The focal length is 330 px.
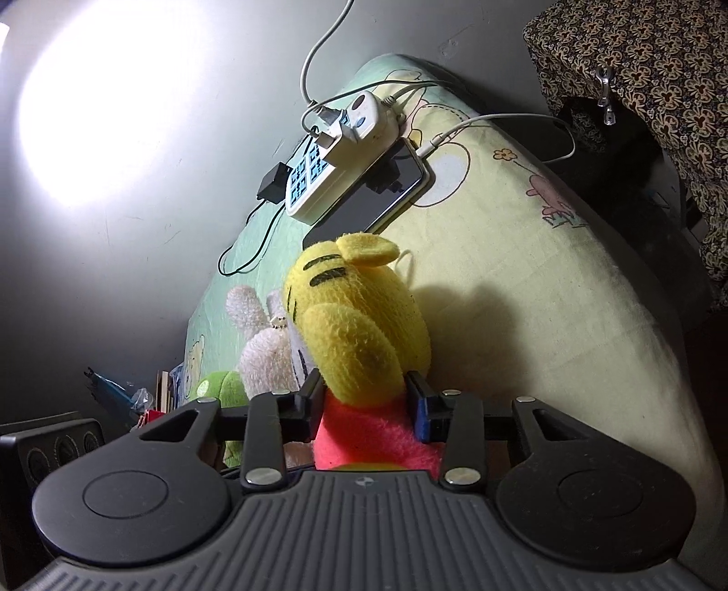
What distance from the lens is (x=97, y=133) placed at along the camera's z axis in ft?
1.315

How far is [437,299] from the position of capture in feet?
0.732

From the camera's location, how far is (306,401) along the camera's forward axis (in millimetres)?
101

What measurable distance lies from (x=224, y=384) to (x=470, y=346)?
0.194 meters

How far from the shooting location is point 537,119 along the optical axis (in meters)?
0.570

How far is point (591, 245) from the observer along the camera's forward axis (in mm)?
157

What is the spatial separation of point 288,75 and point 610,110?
459 mm

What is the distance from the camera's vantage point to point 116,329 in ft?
2.517

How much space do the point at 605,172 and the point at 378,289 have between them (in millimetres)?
964

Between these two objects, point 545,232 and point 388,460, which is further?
point 545,232

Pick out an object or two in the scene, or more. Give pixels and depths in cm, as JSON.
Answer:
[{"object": "pale cartoon sheet", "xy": [523, 282], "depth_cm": 17.8}, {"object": "tiger plush", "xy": [359, 318], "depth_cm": 11.7}]

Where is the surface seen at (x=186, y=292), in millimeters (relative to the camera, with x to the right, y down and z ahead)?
(-434, -5, 739)

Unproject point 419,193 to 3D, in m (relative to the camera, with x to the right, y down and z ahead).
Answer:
(0.043, -0.083, 0.268)

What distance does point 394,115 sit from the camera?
0.318 metres

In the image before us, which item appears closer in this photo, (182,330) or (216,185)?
(216,185)

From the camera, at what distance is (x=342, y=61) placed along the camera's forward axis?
443mm

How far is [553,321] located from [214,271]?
0.712 meters

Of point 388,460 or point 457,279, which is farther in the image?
point 457,279
